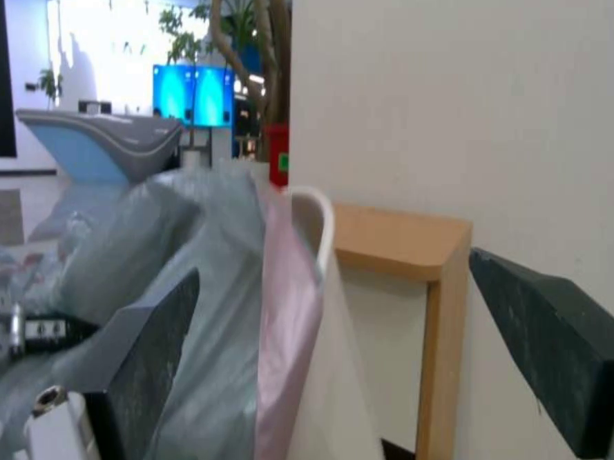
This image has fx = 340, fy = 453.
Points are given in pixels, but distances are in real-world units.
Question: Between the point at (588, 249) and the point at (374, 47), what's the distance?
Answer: about 18.8 in

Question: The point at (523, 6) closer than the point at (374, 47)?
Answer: yep

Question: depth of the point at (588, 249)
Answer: about 22.1 in

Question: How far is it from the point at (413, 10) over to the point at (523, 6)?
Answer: about 7.4 in

